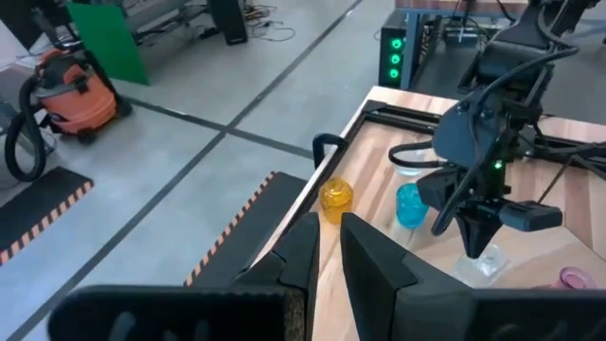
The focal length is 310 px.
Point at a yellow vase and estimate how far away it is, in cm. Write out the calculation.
Position in the image: (335, 194)
Endpoints: (323, 212), (350, 185)
Size in the image = √((350 - 323)² + (212 - 185)²) = 38 px
Real size ≈ 8.4 cm
Distance from the camera = focal length · real size / size in the image = 310 · 8.4 / 38 = 68.5 cm
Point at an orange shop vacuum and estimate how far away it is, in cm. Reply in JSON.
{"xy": [68, 88], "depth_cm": 231.6}
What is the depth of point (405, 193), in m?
0.613
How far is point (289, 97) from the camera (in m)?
2.648
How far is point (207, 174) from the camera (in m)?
2.087
